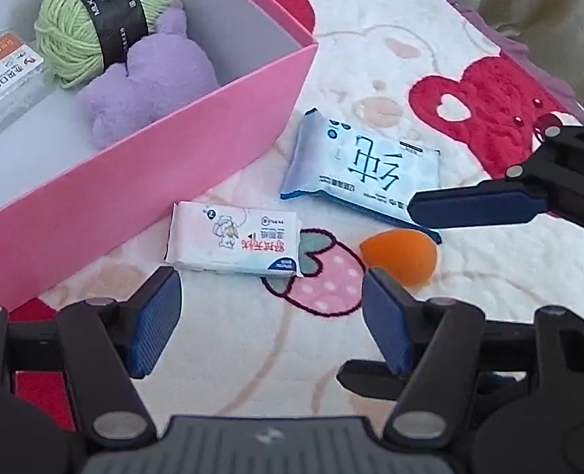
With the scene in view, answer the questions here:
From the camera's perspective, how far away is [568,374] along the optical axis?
70 mm

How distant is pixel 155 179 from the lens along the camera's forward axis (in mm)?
281

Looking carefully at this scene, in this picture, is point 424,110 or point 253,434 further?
point 424,110

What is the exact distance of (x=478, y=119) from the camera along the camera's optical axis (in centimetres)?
45.3

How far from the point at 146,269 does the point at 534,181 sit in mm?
235

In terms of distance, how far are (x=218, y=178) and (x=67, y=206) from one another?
13.6cm

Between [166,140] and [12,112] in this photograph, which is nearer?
[166,140]

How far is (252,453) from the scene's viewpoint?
58 mm

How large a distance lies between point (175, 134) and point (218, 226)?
0.084 m

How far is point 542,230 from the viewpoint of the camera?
1.331ft

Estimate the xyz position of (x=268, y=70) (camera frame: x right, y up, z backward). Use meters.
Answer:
(-0.013, 0.093, -0.276)

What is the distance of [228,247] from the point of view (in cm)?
32.1

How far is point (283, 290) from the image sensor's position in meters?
0.336

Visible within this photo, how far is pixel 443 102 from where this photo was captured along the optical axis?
0.451 metres

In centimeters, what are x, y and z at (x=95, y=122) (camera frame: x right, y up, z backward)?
(-13.5, 7.6, -32.5)

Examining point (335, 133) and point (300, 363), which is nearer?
point (300, 363)

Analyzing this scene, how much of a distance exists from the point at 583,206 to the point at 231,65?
0.278 meters
